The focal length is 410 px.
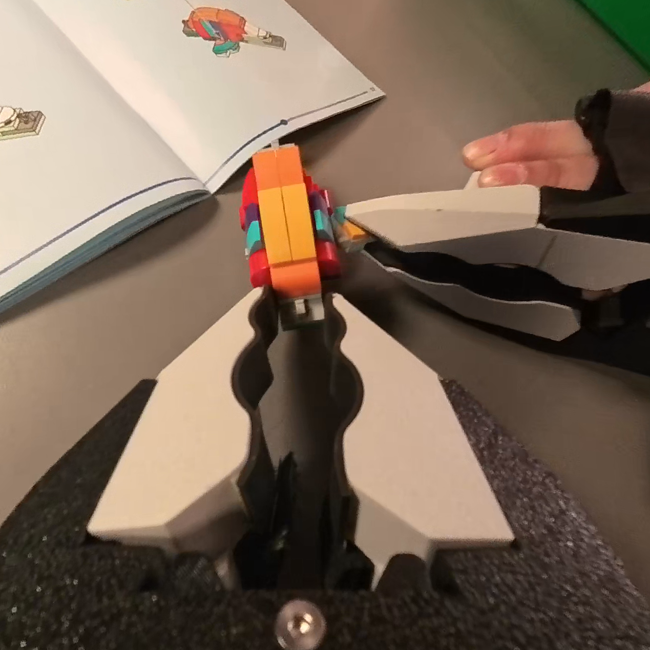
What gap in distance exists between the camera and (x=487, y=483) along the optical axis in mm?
73

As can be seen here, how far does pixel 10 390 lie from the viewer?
0.124 m

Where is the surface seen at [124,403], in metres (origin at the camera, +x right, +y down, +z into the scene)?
(-0.043, 0.017, 0.084)

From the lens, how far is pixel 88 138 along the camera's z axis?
155mm

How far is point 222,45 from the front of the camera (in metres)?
0.194

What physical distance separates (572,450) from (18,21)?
29.6 centimetres

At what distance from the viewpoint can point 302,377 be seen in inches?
6.17

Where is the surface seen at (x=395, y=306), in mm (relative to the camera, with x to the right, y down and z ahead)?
(29, -7, 183)

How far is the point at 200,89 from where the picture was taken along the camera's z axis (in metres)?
0.181

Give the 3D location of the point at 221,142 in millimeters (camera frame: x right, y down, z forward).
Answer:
(-46, -77, 177)

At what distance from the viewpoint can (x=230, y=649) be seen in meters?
0.045

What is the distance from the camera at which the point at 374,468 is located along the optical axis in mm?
74

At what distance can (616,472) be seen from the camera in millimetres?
184

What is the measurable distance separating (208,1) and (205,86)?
0.192 ft
